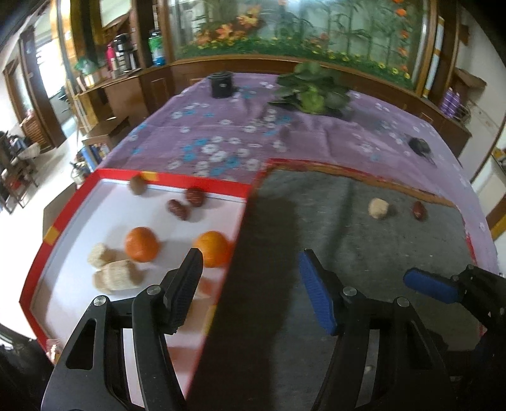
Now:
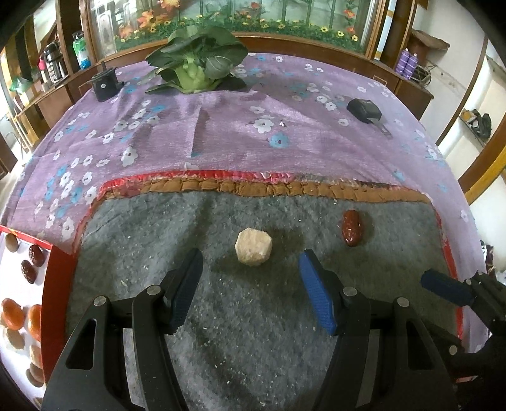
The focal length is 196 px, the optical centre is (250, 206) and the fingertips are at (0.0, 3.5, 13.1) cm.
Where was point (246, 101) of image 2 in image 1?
[349, 129]
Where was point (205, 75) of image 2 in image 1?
[324, 103]
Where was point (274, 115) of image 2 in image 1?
[369, 142]
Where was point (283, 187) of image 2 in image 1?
[384, 184]
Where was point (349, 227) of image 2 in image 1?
[417, 209]
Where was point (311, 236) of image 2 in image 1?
[400, 211]
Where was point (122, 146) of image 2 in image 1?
[270, 138]
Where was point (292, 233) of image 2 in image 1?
[391, 206]
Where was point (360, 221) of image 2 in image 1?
[422, 207]
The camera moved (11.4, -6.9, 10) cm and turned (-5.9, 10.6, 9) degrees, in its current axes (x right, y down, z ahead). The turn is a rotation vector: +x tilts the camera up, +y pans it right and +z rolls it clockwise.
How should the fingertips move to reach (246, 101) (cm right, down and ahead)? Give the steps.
In image 1: (349, 129)
Lens distortion: too large to triangulate
Depth ≈ 24.3 cm
Right of the camera ≈ -0.6 cm
Down from the camera ≈ -14.5 cm
From the fingertips = (right, down, depth) - fingertips = (-0.6, -14.5, 24.3) - (0.0, 3.5, 13.1) = (-0.6, -18.0, 11.2) cm
Between the fingers? no
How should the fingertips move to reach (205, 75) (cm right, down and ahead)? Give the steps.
In image 1: (324, 103)
Lens distortion: too large to triangulate
Depth ≈ 22.2 cm
Right of the camera ≈ -6.3 cm
Down from the camera ≈ -18.3 cm
From the fingertips = (right, down, depth) - fingertips = (-6.3, -18.3, 22.2) - (0.0, 3.5, 13.1) = (-6.3, -21.8, 9.1) cm
Between the fingers? no
